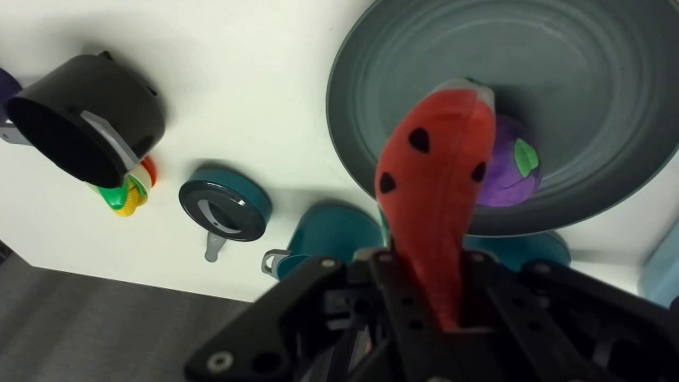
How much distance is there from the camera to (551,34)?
0.259 m

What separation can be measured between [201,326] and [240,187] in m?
1.066

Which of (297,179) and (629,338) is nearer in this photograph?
(629,338)

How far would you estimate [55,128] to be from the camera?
347 millimetres

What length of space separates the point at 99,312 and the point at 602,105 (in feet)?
5.374

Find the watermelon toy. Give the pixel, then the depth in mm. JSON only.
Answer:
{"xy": [440, 165], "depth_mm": 137}

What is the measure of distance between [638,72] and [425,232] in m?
0.233

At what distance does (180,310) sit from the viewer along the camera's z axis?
1385mm

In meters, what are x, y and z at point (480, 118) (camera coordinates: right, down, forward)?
(0.051, -0.027, 0.141)

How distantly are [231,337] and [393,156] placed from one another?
8.9cm

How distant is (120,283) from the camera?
149.8 centimetres

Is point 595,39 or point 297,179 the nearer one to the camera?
point 595,39

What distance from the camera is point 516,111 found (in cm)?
30.2

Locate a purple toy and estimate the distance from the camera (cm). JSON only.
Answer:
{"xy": [512, 165], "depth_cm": 25.5}

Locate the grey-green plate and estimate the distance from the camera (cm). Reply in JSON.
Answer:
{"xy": [572, 101], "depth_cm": 28.6}

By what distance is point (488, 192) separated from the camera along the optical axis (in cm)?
26.8

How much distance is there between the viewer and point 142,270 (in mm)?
756

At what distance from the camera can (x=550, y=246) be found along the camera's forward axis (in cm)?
38.3

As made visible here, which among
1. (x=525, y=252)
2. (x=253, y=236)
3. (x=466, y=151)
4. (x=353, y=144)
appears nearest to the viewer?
(x=466, y=151)

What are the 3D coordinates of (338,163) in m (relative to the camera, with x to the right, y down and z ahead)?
(-0.003, -0.030, 0.405)
